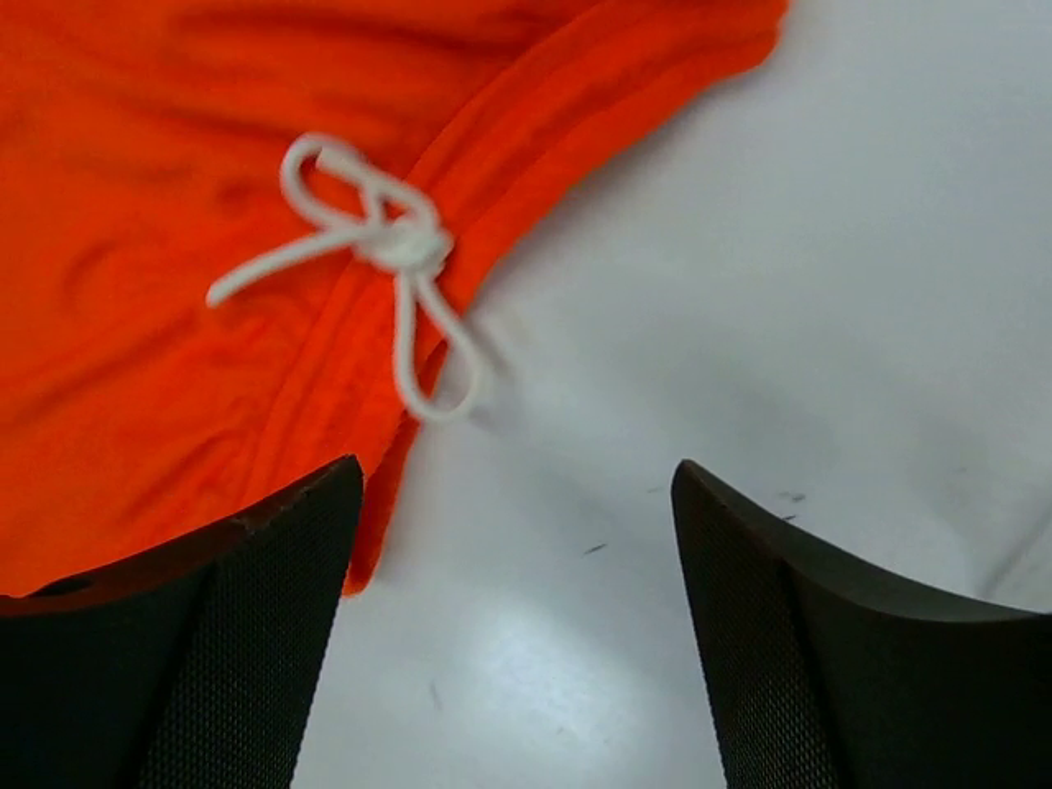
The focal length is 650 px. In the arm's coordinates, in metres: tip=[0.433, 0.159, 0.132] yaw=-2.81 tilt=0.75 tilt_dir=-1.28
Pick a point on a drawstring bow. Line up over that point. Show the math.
Drawstring bow: pixel (387, 247)
Spot straight below the gripper: (518, 401)
Offset right in the picture ≈ -0.046 m
Offset up in the picture ≈ 0.060 m
Picture right, in the arm's axes = (cos(yaw), sin(yaw)) = (cos(-2.81), sin(-2.81)) = (-0.946, -0.326)
Picture up, in the arm's axes = (-sin(yaw), cos(yaw)) = (0.326, -0.946)
Move = offset right × picture right + offset up × picture up = -0.046 × (-0.946, -0.326) + 0.060 × (0.326, -0.946) = (0.063, -0.042) m
New position = tip + move = (0.433, 0.159) + (0.063, -0.042) = (0.496, 0.117) m
Distance to move = √(0.063² + (-0.042)²) = 0.076 m
Already lined up (within 0.02 m)? 0.076 ≥ 0.02, so no
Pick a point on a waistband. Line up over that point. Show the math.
Waistband: pixel (543, 148)
Spot straight below the gripper: (518, 401)
Offset right in the picture ≈ 0.009 m
Offset up in the picture ≈ 0.095 m
Picture right, in the arm's axes = (cos(yaw), sin(yaw)) = (cos(-2.81), sin(-2.81)) = (-0.946, -0.326)
Picture up, in the arm's axes = (-sin(yaw), cos(yaw)) = (0.326, -0.946)
Move = offset right × picture right + offset up × picture up = 0.009 × (-0.946, -0.326) + 0.095 × (0.326, -0.946) = (0.022, -0.093) m
New position = tip + move = (0.433, 0.159) + (0.022, -0.093) = (0.455, 0.066) m
Distance to move = √(0.022² + (-0.093)²) = 0.096 m
Already lined up (within 0.02 m)? 0.096 ≥ 0.02, so no
